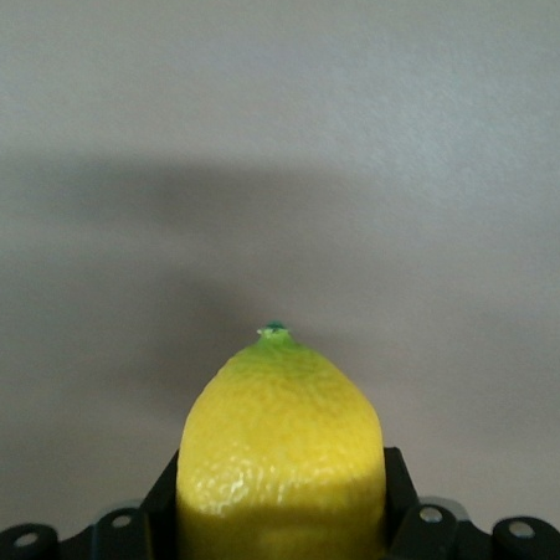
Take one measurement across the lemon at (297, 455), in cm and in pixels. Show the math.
Physical size: about 5.3 cm
Edge pixels: (179, 455), (383, 455)
Size in the image = 383 - 179 = 204 px
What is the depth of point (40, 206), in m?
0.24
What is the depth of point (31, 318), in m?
0.26
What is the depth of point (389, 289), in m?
0.26
